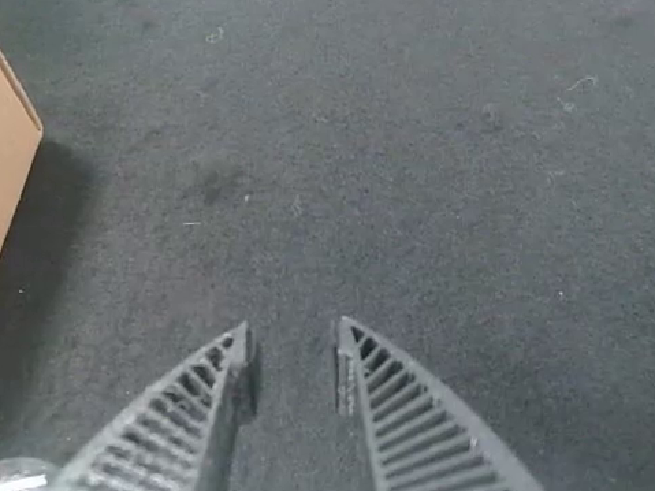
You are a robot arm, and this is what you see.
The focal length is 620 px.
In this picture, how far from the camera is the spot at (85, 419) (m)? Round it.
0.20 meters
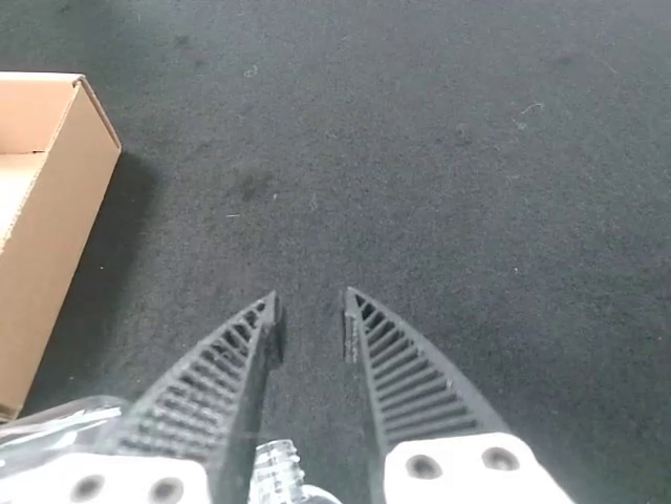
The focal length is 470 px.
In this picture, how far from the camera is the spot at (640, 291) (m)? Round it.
0.21 meters
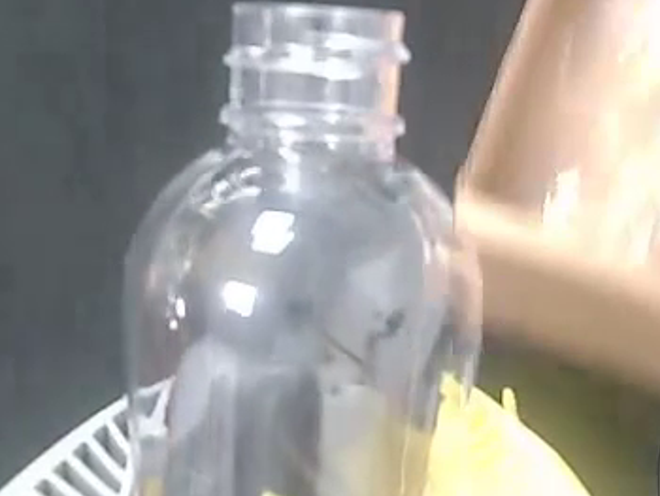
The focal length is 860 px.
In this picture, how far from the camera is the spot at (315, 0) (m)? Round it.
0.30 meters
